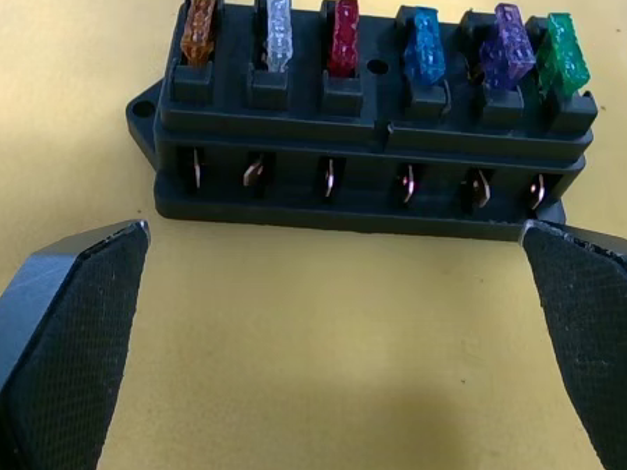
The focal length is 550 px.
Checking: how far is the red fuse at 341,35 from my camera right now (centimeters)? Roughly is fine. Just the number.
11
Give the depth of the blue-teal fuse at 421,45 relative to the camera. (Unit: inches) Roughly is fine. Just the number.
5
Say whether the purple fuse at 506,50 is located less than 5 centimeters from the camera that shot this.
no
